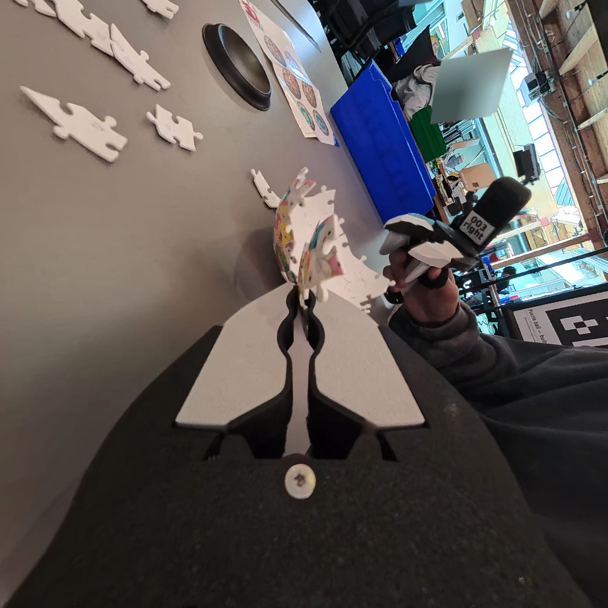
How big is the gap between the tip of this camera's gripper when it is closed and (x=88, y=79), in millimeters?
179

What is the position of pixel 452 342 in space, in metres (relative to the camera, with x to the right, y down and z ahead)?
(0.225, 0.058, 0.385)

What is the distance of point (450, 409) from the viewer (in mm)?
66

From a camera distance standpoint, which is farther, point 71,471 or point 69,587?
point 71,471

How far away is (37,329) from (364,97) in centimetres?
58.6

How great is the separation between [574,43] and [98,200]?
8.407 metres

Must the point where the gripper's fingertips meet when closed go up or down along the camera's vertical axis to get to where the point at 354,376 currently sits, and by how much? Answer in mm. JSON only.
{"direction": "down", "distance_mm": 31}

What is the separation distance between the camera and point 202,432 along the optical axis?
0.201ft

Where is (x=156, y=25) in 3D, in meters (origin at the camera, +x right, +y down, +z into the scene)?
(-0.122, -0.229, 0.210)

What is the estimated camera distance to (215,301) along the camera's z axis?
17.3cm

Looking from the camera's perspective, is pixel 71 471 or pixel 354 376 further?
pixel 71 471

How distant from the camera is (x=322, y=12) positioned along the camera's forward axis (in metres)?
2.263

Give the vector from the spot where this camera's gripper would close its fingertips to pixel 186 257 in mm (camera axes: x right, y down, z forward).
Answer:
(-76, -21, 23)

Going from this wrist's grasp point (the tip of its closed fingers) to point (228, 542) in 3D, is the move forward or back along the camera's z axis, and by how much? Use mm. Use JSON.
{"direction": "back", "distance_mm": 102}

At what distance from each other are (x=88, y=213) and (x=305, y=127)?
0.358 meters

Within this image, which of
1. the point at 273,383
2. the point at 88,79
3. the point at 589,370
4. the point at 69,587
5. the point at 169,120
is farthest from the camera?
the point at 589,370

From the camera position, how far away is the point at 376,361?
80 millimetres

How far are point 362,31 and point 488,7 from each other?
5058mm

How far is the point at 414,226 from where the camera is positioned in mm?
309

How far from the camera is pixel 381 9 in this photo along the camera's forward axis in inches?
90.99

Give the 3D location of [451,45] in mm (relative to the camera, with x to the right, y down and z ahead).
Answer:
(2866, -5016, 4949)

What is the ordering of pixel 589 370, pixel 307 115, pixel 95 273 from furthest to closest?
pixel 307 115 > pixel 589 370 > pixel 95 273

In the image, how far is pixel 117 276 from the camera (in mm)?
132

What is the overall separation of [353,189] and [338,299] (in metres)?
0.432

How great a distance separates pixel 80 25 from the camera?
0.513 ft

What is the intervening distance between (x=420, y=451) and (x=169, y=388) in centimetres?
6.6

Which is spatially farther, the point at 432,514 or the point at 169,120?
the point at 169,120
